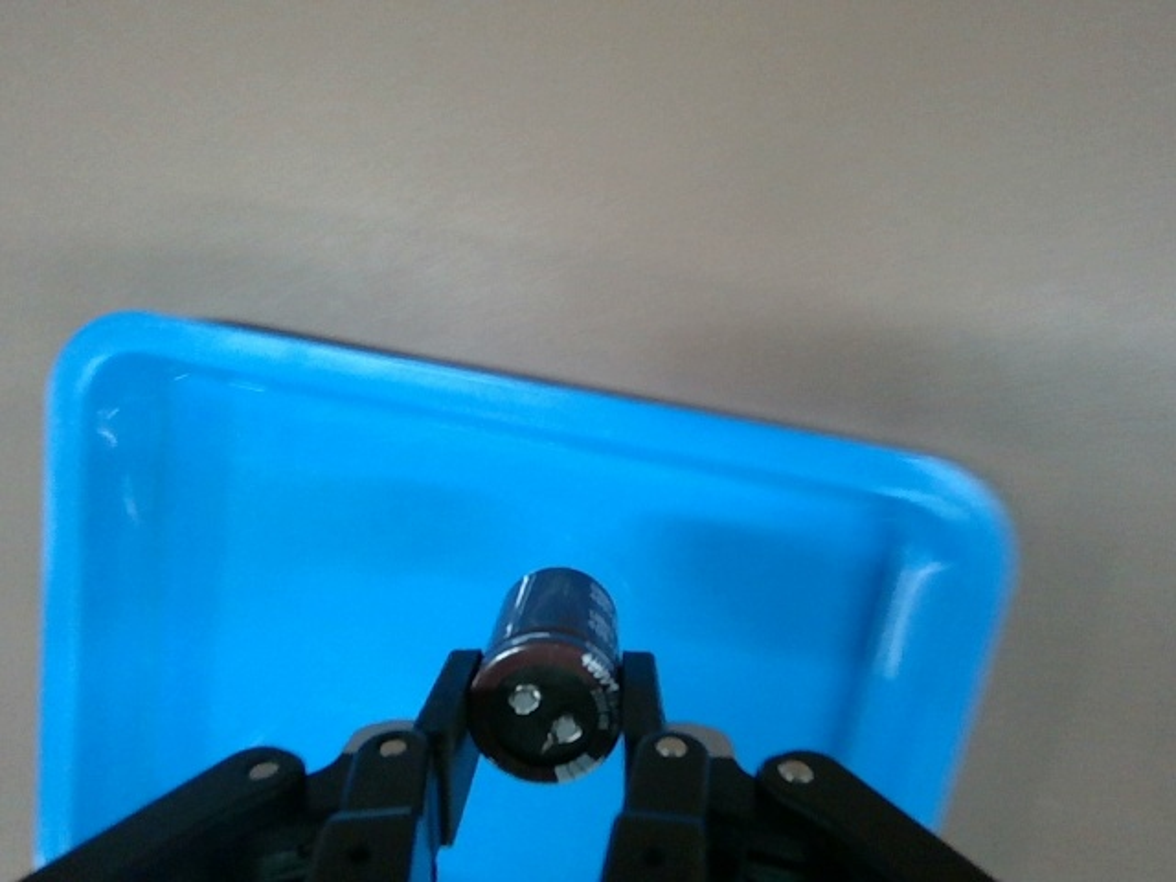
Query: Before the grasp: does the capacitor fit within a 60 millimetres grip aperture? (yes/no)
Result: Yes.
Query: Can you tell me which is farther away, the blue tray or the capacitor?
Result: blue tray
